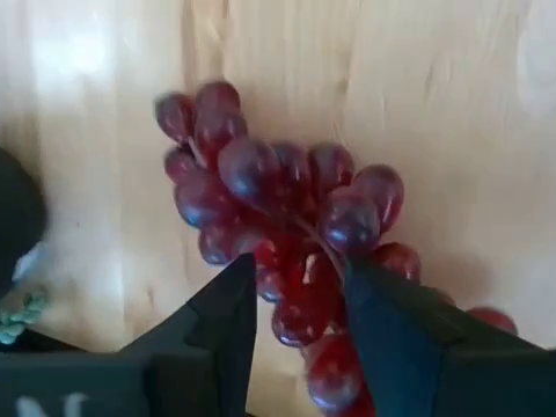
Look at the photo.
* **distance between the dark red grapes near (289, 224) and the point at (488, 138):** 6.4 centimetres
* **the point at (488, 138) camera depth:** 11.2 centimetres
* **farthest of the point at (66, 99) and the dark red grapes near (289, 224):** The point at (66, 99)
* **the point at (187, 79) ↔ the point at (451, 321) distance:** 11.9 centimetres
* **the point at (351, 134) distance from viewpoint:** 12.5 centimetres
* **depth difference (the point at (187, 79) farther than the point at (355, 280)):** 4.7 centimetres
